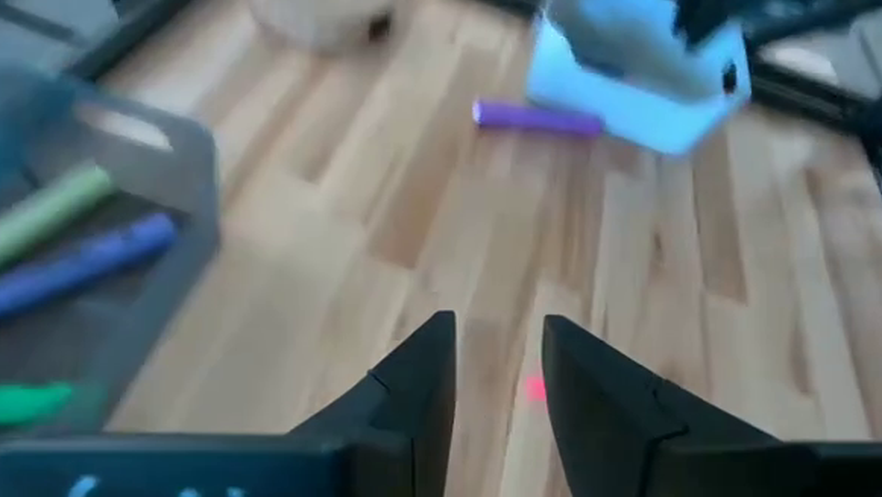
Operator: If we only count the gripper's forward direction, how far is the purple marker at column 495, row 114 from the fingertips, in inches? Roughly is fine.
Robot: 14 inches
